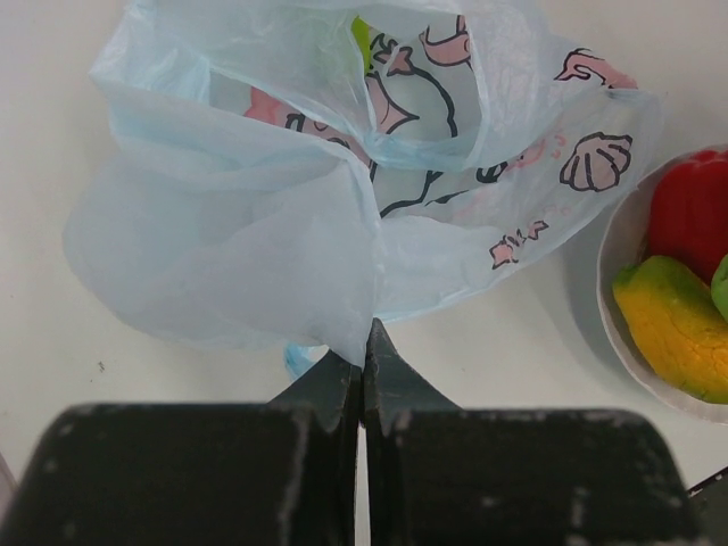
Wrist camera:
camera proximity point (663, 73) vs point (524, 493) ... point (524, 493)
estimated depth of point (44, 217) (centimeters) ... 35.4
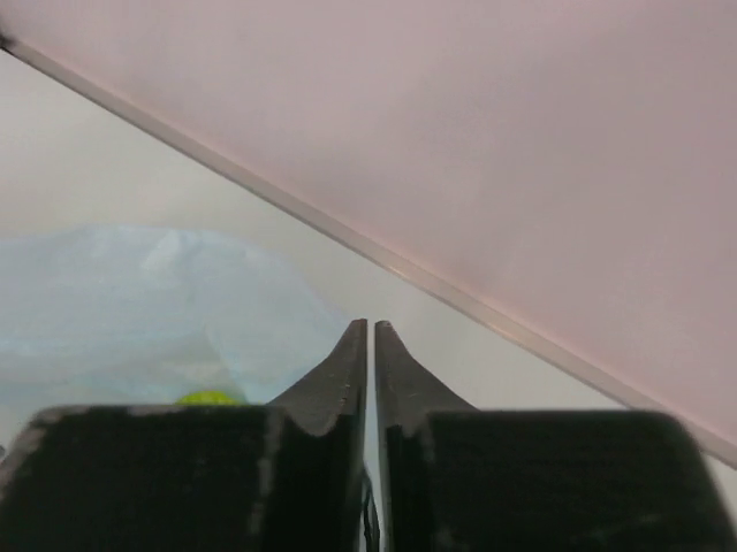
camera proximity point (339, 41) vs point (113, 222) ... point (339, 41)
estimated depth of point (332, 518) (centimeters) ... 6.1
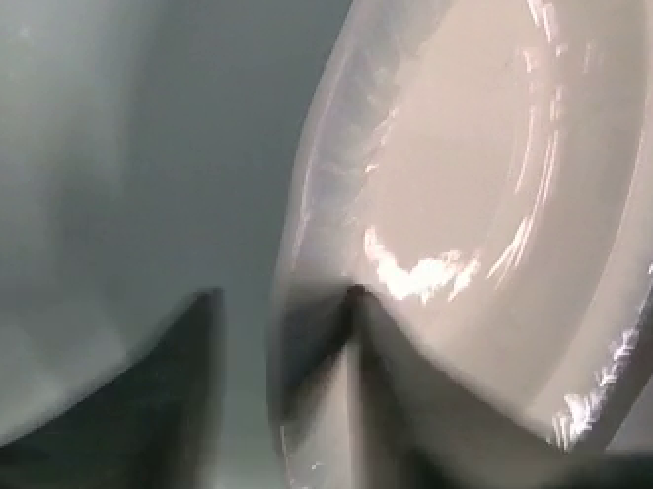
camera proximity point (468, 399) vs point (436, 472) ... point (436, 472)
estimated depth of point (152, 180) (centimeters) ... 14.1
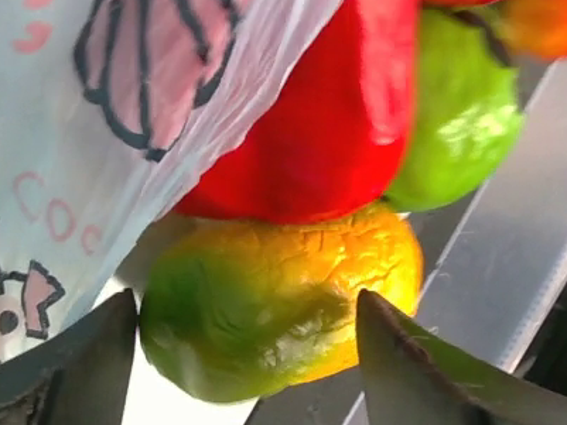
camera proximity point (412, 30) vs point (538, 13) ... point (412, 30)
estimated depth of point (140, 75) (centimeters) ... 9.4
